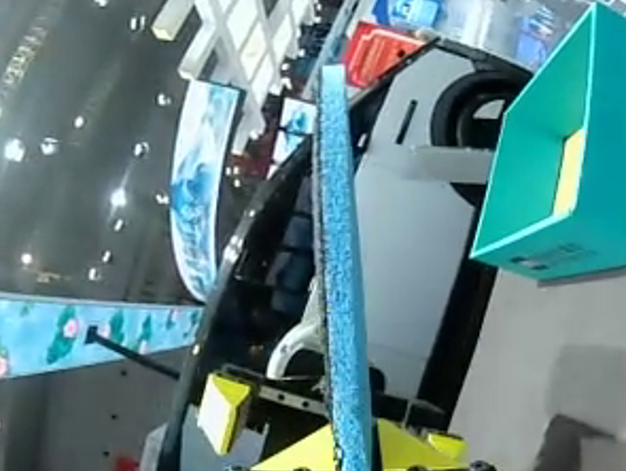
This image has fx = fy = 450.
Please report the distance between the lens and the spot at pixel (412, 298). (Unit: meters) The depth is 2.638 m.
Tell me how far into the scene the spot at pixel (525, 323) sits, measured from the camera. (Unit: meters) 0.733 m.
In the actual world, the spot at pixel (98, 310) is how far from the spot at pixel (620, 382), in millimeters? Close to 7110 mm.
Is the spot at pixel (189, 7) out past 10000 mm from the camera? no
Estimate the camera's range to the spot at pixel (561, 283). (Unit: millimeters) Its depth is about 638 mm.
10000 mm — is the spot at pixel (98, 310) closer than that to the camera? yes
